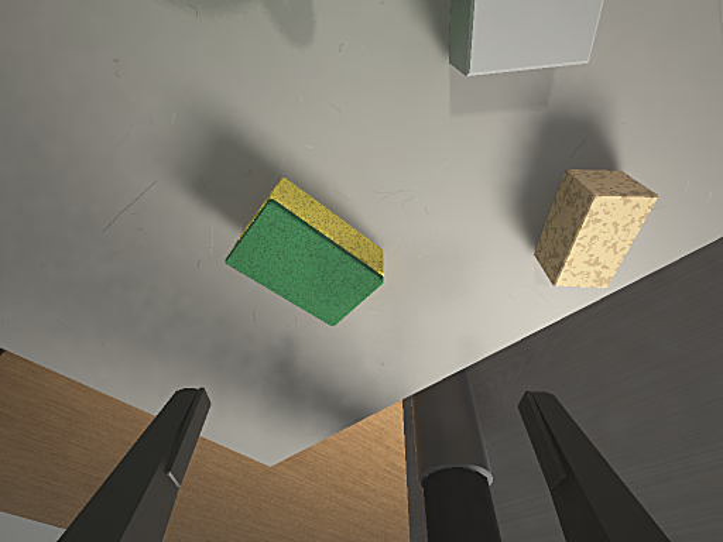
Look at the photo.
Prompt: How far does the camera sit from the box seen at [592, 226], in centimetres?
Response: Around 19.2 centimetres.

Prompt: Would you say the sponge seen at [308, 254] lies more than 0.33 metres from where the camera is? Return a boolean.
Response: False

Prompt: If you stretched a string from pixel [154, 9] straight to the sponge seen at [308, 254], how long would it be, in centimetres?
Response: Around 14.4 centimetres.

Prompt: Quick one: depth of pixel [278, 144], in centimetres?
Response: Around 20.9 centimetres.

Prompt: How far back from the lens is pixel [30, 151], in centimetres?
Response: Around 21.9 centimetres.

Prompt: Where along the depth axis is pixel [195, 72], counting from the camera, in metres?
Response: Around 0.188 metres.

